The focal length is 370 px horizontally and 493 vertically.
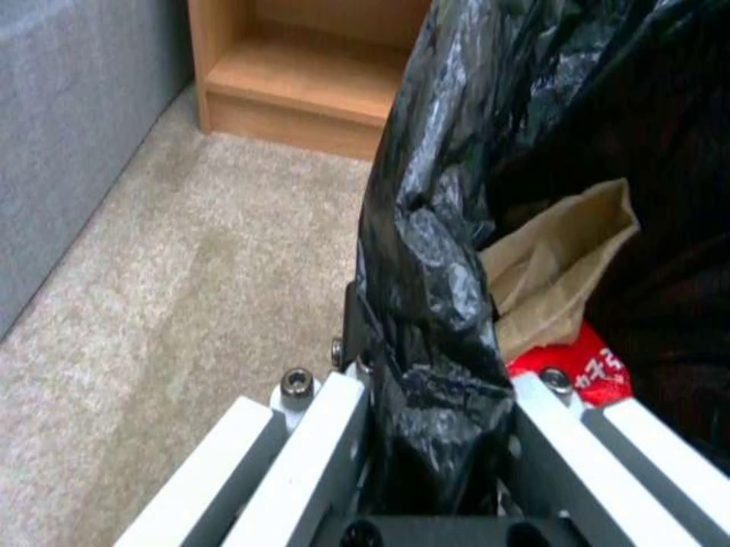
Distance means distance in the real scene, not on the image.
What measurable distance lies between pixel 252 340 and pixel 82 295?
184mm

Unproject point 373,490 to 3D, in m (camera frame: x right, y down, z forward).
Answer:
(0.002, 0.039, 0.090)

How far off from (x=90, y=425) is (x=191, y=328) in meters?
0.105

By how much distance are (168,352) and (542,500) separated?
37.1 centimetres

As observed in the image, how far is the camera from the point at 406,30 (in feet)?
2.671

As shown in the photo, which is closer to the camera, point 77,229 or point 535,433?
point 535,433

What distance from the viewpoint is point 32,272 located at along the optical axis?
1.203ft

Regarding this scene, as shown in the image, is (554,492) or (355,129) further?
(355,129)

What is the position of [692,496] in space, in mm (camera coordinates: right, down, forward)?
(58, 30, 66)

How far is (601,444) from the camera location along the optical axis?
2.87 inches

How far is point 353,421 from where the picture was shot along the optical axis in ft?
0.278

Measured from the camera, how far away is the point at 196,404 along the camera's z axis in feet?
1.113

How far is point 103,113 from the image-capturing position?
45.7cm

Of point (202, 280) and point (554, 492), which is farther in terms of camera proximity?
point (202, 280)

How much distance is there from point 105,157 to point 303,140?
0.928 ft

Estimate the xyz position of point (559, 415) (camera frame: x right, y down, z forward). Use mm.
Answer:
(42, 23, 80)

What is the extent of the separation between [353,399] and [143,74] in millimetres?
607

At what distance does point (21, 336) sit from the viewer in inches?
13.75

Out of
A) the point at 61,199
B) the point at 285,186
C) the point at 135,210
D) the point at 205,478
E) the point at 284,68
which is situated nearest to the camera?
the point at 205,478

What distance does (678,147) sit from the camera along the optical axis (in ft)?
0.529

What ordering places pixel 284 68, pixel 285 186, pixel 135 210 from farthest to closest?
pixel 284 68 > pixel 285 186 > pixel 135 210

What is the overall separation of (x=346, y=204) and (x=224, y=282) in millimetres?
206

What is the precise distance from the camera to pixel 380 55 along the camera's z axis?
30.51 inches
